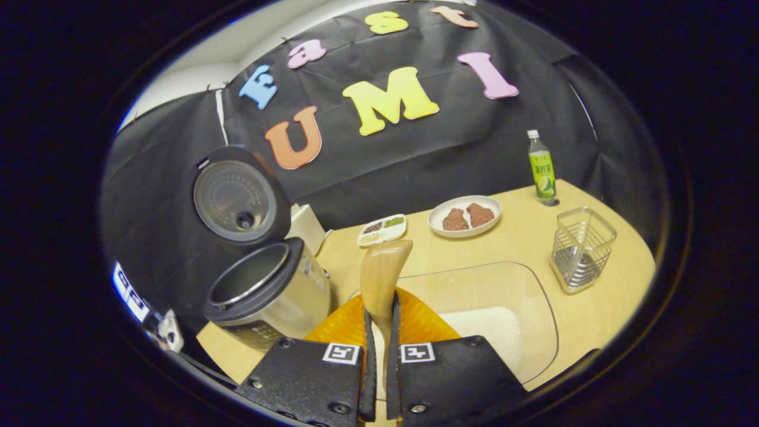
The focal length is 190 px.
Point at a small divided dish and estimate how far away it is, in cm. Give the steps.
Location: (382, 230)
Edges: (358, 237), (407, 224)
Size in pixels = √((407 − 358)² + (237 − 224)²) = 51 px
Physical size ≈ 17.1 cm
Depth = focal length × physical size / size in pixels = 190 × 17.1 / 51 = 63.7 cm
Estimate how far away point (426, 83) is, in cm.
57.6
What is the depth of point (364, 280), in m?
0.111
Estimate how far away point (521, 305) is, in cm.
20.1
